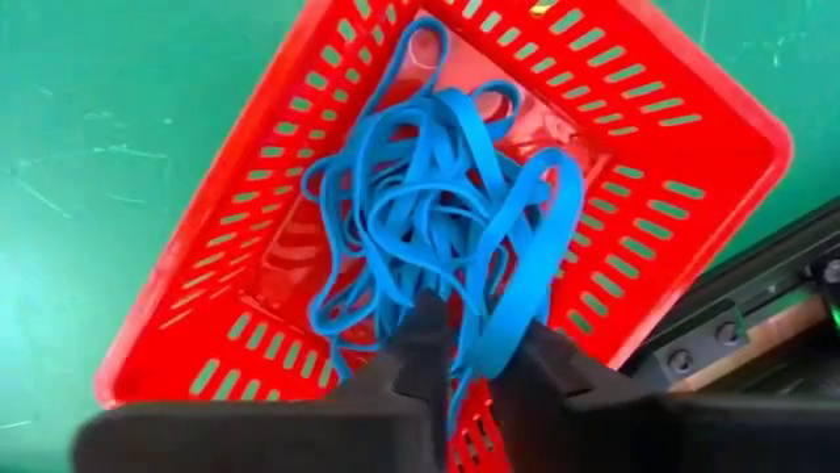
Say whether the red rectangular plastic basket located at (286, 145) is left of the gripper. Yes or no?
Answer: yes
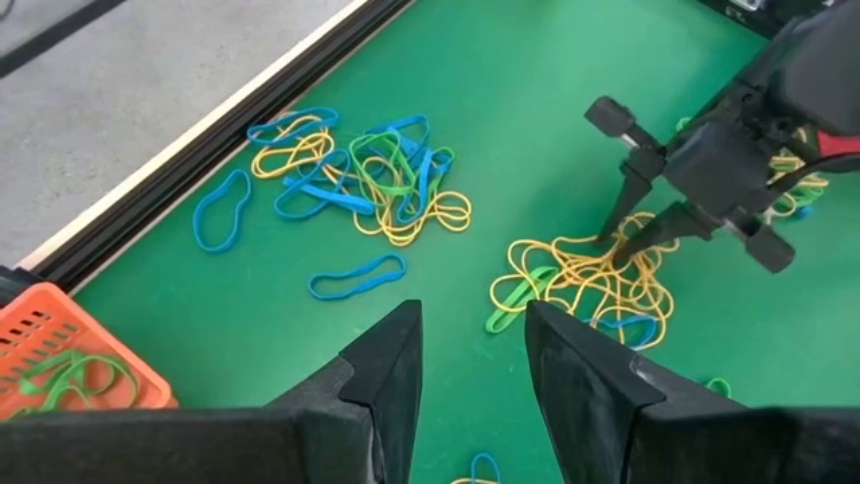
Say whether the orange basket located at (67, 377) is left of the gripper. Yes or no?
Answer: yes
